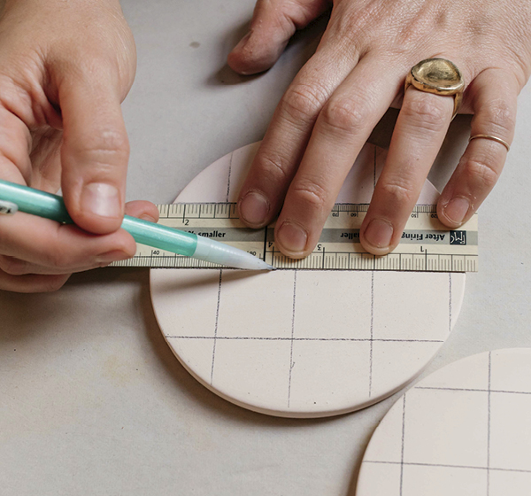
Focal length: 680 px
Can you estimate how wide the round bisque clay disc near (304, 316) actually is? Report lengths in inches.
Somewhere near 5.5 inches.
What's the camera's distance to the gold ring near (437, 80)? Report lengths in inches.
About 12.5 inches from the camera.
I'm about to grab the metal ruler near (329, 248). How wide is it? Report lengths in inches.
1.3 inches wide.
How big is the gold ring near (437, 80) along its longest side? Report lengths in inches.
1.0 inches, roughly.
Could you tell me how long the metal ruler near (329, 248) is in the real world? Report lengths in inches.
around 6.9 inches
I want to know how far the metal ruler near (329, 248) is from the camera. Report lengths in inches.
12.9 inches, roughly.
